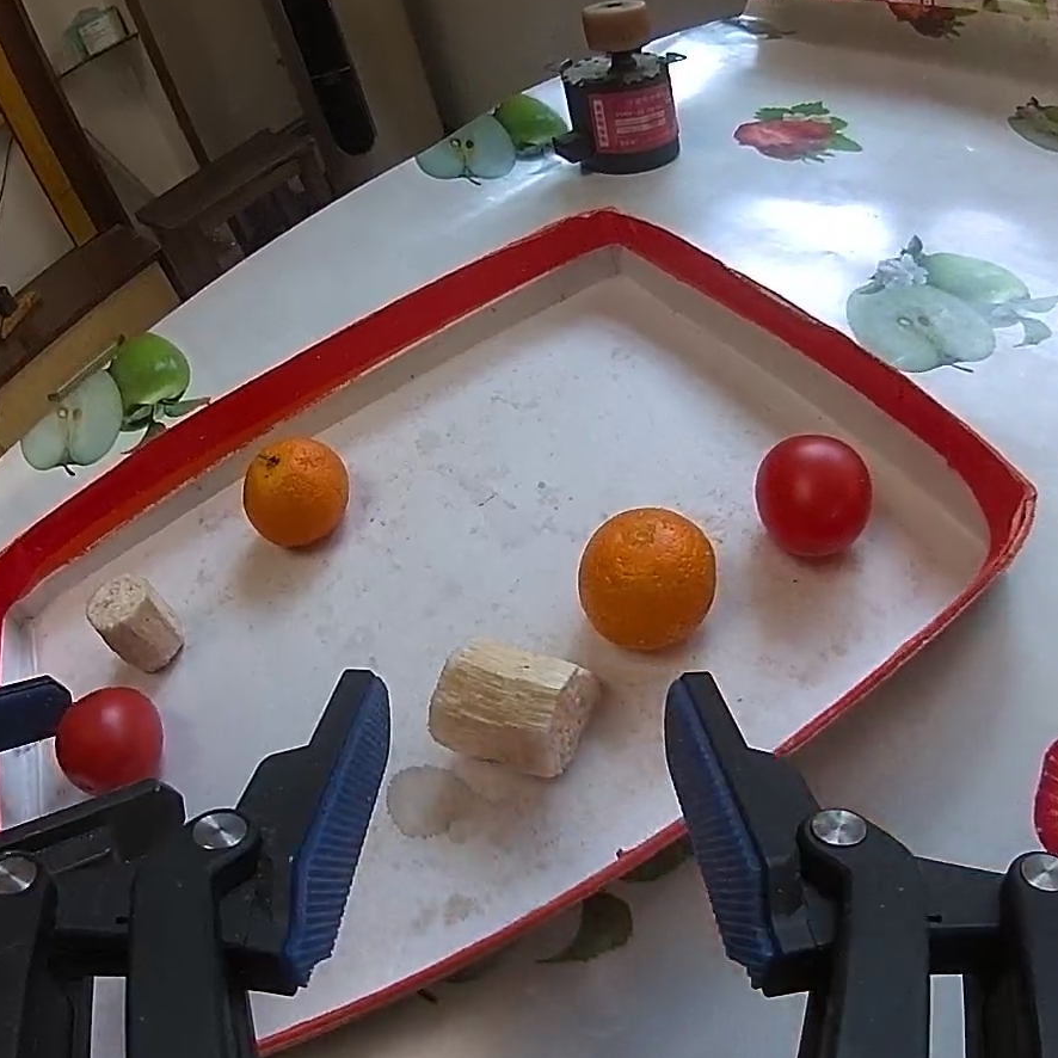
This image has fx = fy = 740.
Q1. Teleop here, how wide is the small orange citrus fruit seen at 645,580 so I can set the jaws in millimeters?
A1. 33 mm

Q2. distance the small beige chunk seen at 505,703 and the small orange citrus fruit seen at 645,580
(Unit: millimeters)
A2. 43 mm

Q3. What distance separates the small orange citrus fruit seen at 645,580 from the camera in millimeters?
A3. 167 mm

